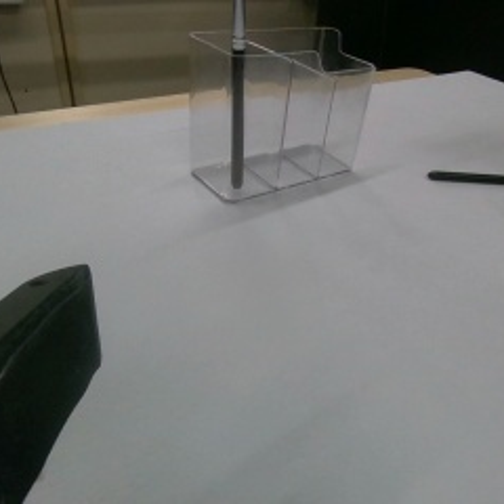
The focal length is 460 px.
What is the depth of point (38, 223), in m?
0.285
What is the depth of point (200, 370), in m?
0.206
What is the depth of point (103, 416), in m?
0.184
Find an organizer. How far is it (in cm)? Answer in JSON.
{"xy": [307, 80], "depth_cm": 30.1}
